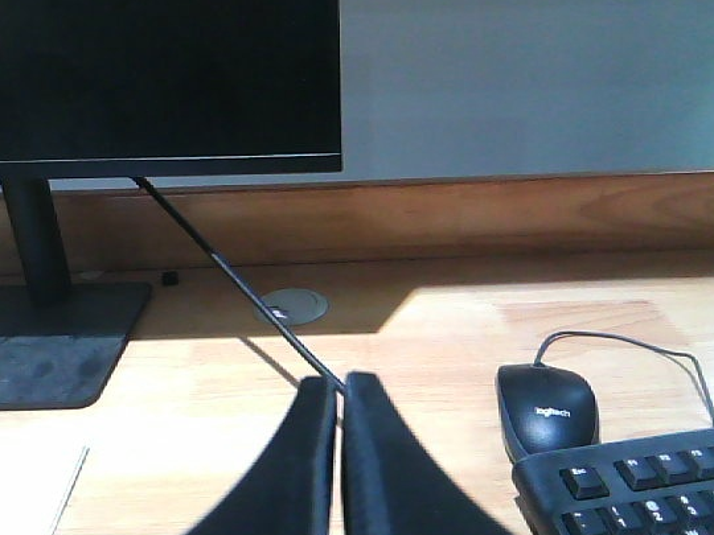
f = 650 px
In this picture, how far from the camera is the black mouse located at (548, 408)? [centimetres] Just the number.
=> 40.3
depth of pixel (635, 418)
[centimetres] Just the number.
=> 44.8
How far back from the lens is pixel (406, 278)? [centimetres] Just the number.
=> 63.0
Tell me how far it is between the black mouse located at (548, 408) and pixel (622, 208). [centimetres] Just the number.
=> 32.7
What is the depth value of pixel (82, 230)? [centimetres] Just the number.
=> 63.5
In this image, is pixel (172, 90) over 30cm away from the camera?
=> Yes.
